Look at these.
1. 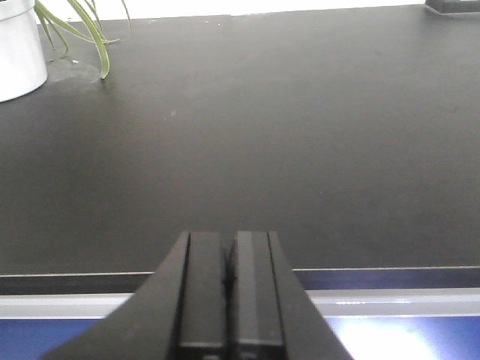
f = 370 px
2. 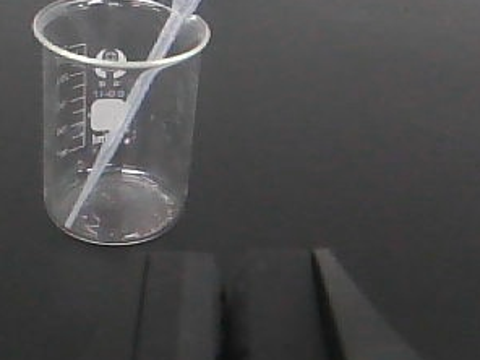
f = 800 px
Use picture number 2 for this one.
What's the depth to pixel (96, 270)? 14.0 inches
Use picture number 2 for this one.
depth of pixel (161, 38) 14.6 inches
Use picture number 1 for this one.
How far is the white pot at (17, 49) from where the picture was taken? 19.7 inches
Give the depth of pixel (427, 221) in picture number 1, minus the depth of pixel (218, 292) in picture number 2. 7.3 inches
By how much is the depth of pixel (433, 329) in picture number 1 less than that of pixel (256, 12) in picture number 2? 13.6 inches
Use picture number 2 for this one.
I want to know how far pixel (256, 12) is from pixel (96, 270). 13.2 inches
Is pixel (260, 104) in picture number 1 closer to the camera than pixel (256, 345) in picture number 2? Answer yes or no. no
